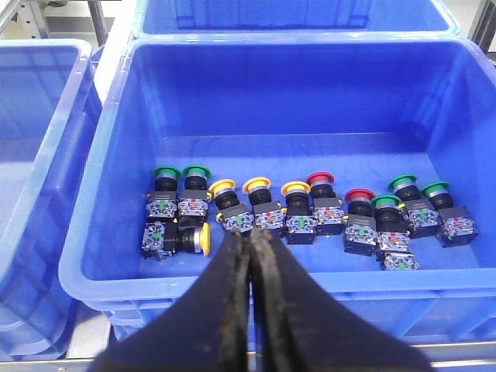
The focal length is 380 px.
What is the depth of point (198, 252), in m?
0.435
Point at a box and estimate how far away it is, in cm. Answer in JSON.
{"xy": [181, 18], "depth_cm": 76.7}
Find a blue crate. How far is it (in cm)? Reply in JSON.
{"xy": [63, 116], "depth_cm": 37.4}
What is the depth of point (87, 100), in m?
0.428
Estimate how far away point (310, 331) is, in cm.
6.2
